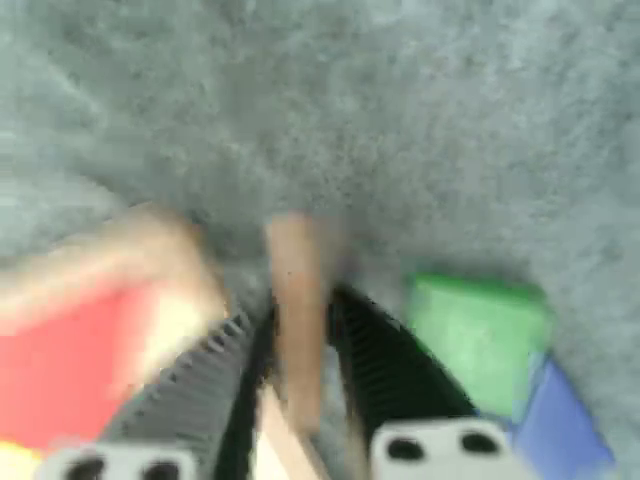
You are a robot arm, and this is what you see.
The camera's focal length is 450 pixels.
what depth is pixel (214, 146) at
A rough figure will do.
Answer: 110 mm
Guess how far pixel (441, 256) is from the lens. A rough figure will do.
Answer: 121 mm
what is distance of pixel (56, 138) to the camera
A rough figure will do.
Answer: 109 mm
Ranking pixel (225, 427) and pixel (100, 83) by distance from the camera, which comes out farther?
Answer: pixel (100, 83)
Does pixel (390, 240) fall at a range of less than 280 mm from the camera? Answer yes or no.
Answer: yes
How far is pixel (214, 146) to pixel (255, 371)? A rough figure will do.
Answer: 54 mm
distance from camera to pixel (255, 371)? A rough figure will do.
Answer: 102 mm
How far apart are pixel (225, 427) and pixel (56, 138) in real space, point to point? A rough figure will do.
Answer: 79 mm
